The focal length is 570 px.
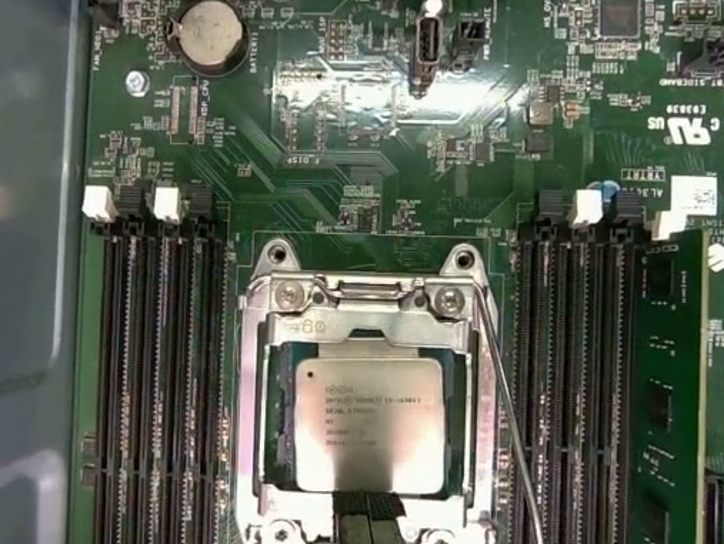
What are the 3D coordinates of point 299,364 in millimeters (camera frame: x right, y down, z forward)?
(-18, 27, 161)

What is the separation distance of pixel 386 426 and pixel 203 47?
124 mm

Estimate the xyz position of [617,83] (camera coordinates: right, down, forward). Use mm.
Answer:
(76, -56, 173)

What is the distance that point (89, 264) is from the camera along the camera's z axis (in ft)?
0.550

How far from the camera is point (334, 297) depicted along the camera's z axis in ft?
0.538

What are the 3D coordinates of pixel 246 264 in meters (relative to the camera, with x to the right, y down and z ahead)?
(-0.035, -0.002, 0.170)

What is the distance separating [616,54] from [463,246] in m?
0.074

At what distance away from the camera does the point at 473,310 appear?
0.167 meters

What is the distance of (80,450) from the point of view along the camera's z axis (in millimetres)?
167

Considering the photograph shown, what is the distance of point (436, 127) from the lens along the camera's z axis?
0.173 metres

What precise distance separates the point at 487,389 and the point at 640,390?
0.041m

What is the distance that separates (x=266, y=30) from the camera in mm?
174

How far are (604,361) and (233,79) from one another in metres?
0.139

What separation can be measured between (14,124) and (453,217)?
12.4 centimetres

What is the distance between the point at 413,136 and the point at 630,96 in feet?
0.215

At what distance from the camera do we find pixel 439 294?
0.164 metres

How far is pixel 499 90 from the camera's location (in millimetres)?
173

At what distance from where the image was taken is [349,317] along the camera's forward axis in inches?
6.42
